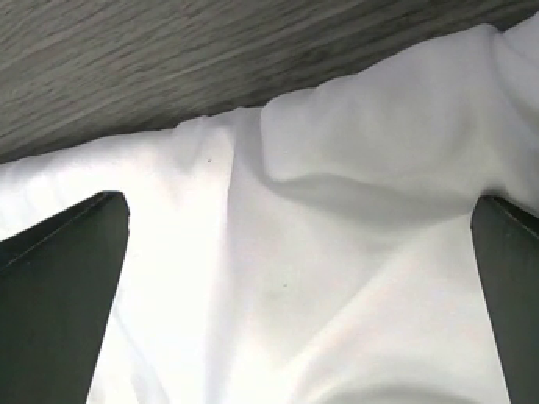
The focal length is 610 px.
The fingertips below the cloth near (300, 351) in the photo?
no
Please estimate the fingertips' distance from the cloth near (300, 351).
roughly 2.7 in
